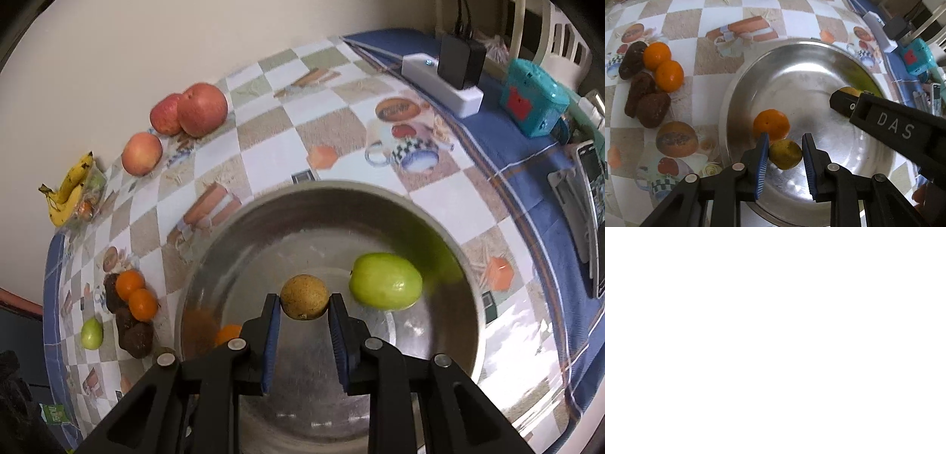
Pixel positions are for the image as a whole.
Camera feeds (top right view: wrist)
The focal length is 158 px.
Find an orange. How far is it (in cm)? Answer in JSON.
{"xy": [771, 125], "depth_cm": 14.6}
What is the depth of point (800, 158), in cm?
11.2
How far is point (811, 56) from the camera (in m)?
0.209
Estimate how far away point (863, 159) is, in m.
0.190
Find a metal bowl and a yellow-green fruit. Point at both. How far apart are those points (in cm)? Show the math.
Metal bowl: pixel (739, 82), depth: about 15.0 cm
Yellow-green fruit: pixel (785, 154), depth: about 10.9 cm
Gap across the image: about 7.1 cm
Depth gap = 15.0 - 10.9 = 4.1 cm
Straight-line distance = sqrt(gap across the image^2 + depth gap^2) = sqrt(7.1^2 + 4.1^2) = 8.2 cm
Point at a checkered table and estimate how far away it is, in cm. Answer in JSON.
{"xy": [755, 2], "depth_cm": 23.6}
